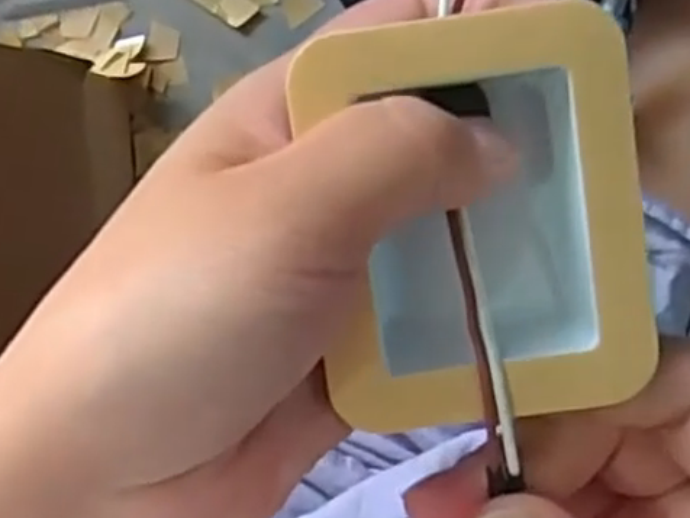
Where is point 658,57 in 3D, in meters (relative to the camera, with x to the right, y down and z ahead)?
(0.105, -0.068, 0.309)

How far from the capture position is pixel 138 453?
0.522 feet

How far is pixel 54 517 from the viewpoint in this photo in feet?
0.544

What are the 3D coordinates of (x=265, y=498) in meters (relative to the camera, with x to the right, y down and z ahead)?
(-0.015, 0.045, 0.179)

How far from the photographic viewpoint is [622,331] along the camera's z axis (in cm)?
18.5

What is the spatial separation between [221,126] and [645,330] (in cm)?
9.3

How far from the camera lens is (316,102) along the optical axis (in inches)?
6.95

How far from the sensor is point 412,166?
0.545 ft

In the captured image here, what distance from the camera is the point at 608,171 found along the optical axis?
7.09 inches

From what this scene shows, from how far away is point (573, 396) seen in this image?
0.188 meters

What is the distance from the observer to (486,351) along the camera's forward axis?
187 millimetres

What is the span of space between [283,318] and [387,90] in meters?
0.052

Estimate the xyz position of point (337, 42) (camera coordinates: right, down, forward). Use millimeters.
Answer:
(-2, -42, 175)

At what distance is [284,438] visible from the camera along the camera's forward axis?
18.2 centimetres

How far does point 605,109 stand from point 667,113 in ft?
0.443

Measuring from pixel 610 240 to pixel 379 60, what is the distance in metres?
0.057
